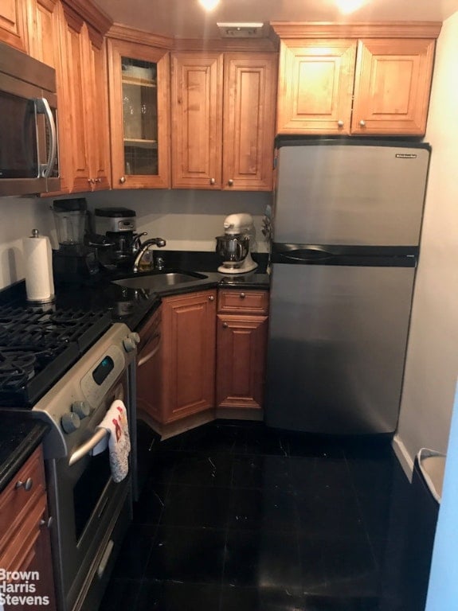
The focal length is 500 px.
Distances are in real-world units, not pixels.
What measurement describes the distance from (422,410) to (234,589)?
1.26m

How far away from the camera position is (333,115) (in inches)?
103

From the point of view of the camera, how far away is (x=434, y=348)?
7.73 feet

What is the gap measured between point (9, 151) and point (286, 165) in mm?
1472

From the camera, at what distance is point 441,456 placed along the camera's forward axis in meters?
1.73

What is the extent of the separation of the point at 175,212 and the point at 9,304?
4.62 feet

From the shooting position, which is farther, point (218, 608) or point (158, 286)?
point (158, 286)

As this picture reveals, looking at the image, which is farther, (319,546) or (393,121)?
(393,121)

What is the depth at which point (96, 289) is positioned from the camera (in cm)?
255

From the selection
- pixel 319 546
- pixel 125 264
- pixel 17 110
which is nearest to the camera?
pixel 17 110

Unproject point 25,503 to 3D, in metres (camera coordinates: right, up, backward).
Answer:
(-0.48, -0.47, -1.16)

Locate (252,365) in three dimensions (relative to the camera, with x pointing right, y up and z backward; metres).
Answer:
(0.14, -0.36, -2.95)

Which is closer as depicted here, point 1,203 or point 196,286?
point 1,203

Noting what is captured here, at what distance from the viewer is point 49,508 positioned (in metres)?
1.31

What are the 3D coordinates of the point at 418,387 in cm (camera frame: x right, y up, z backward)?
(98, -42, -255)

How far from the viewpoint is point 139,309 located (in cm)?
226

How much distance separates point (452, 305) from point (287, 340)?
2.96 ft

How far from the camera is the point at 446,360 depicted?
2213 mm

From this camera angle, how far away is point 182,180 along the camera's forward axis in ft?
9.67

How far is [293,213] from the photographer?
8.58 ft

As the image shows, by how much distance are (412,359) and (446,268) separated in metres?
0.60

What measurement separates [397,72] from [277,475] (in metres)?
2.16

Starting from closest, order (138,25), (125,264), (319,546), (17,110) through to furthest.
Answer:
(17,110) < (319,546) < (138,25) < (125,264)
